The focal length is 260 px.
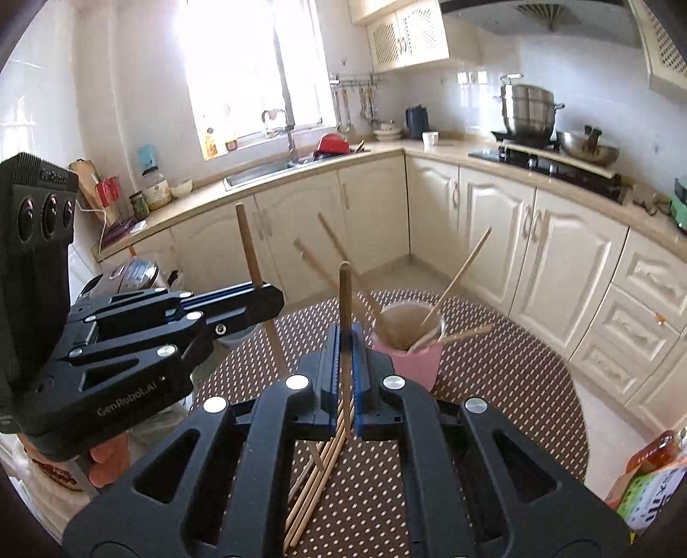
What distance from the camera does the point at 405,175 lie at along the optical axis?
4.756ft

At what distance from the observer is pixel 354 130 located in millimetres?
1759

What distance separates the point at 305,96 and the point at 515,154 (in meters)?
1.429

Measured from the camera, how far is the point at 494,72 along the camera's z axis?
1.088m

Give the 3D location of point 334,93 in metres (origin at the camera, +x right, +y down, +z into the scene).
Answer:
(-0.066, -1.210, 1.574)

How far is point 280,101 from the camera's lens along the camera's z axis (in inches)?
59.82

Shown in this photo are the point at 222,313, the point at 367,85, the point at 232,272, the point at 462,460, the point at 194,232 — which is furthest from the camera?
the point at 367,85

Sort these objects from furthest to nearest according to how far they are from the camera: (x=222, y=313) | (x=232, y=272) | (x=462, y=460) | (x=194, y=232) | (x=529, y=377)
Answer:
1. (x=232, y=272)
2. (x=194, y=232)
3. (x=529, y=377)
4. (x=222, y=313)
5. (x=462, y=460)

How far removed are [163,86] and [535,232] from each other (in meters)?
2.067

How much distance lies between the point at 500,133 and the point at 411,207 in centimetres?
71.6

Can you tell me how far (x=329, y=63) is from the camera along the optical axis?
1.452 metres

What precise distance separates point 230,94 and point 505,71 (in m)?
1.725

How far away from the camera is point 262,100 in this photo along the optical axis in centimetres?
145.8

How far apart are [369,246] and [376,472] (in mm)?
1364

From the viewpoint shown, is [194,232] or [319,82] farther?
[319,82]

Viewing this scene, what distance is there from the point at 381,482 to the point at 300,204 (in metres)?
1.175

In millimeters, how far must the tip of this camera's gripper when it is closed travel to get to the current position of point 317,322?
335

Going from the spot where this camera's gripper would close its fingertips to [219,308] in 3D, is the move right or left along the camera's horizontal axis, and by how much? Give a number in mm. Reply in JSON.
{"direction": "left", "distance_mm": 61}

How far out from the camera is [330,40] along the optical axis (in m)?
1.365

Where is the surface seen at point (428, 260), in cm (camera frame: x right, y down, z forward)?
(52.7, -3.6, 159.0)

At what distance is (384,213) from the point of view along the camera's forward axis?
1.494 m

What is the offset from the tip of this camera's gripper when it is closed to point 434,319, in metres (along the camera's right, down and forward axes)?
(0.102, 0.024, 0.154)

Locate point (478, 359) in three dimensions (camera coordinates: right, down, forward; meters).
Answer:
(0.197, 0.136, 0.333)

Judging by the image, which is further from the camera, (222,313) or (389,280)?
(389,280)

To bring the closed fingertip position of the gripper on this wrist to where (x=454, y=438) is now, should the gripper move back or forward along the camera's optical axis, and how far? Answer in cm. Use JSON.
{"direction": "back", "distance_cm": 7.0}

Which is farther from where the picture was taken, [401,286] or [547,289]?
[401,286]

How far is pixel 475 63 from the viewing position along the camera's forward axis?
111.1cm
